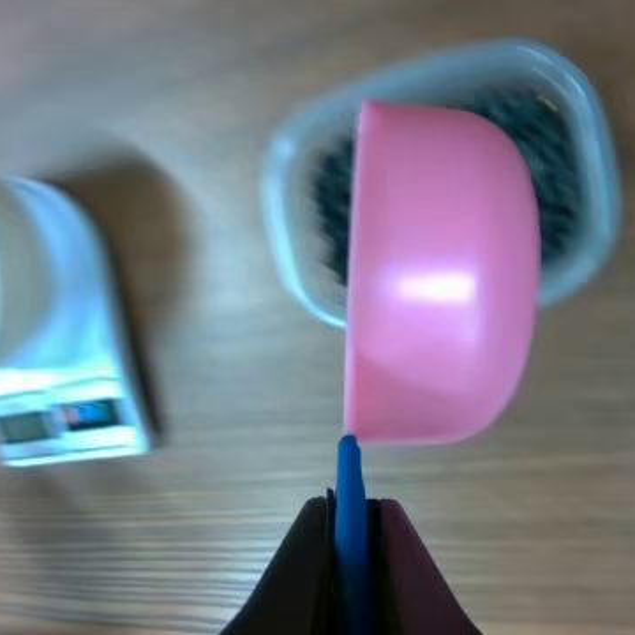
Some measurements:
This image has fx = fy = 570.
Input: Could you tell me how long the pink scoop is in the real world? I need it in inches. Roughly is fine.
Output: That's around 3 inches.
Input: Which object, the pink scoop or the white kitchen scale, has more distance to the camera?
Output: the white kitchen scale
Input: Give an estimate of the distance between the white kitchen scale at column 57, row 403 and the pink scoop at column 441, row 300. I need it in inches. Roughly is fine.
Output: approx 16 inches
